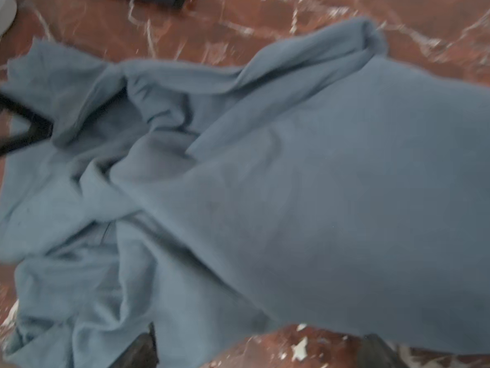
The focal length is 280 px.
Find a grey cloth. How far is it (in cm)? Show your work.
Location: (332, 189)
Edge pixels: (316, 32), (338, 330)
Span in pixels = sqrt((338 - 316)^2 + (330 - 32)^2) = 299 px
Real span: about 19.7 cm
Depth = focal length * real span / span in pixels = 280 * 19.7 / 299 = 18.4 cm
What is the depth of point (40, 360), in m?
0.203
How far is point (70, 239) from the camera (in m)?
0.211
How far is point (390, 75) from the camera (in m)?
0.212
